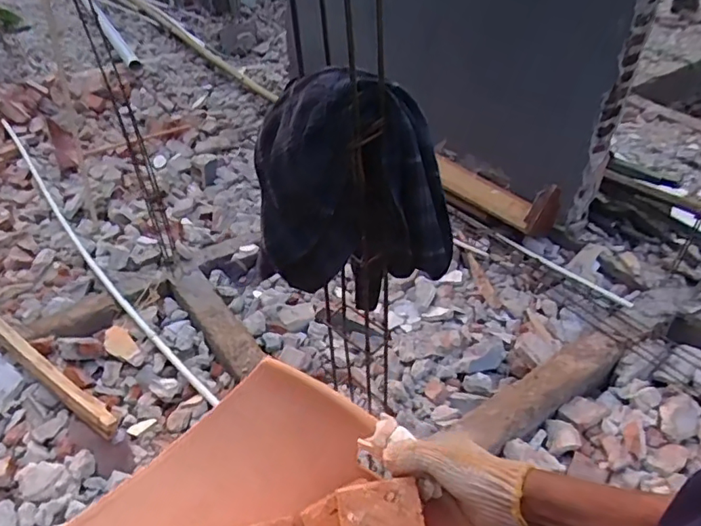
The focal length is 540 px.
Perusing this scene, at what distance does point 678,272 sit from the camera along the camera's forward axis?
183.9cm

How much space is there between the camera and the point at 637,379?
1635 millimetres

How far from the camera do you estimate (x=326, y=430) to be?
1.968ft

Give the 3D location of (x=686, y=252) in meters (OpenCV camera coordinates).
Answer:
(1.117, -0.035, 1.836)

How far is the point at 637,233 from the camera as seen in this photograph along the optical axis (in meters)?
1.95

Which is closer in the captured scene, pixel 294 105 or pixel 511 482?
pixel 511 482

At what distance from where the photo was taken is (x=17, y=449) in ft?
4.85

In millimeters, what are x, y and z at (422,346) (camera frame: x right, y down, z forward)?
(239, 277, 1811)

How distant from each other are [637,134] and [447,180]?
3.019ft

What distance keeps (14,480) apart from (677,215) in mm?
2146

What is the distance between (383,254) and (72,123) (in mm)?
2400

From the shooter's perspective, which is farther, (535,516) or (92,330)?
(92,330)

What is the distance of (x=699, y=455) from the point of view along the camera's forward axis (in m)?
1.49

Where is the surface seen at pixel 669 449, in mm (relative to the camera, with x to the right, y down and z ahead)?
(857, 500, 1481)

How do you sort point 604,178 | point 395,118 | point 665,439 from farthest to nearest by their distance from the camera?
1. point 604,178
2. point 665,439
3. point 395,118

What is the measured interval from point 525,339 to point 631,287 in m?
0.42

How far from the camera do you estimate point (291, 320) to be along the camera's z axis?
1887 mm

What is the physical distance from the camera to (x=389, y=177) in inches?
24.99

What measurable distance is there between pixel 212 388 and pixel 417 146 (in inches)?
50.35

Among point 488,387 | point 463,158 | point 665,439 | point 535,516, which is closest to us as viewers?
point 535,516

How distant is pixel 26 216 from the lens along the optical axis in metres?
2.21

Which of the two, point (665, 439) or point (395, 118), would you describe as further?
point (665, 439)

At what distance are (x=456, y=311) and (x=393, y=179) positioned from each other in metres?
1.35
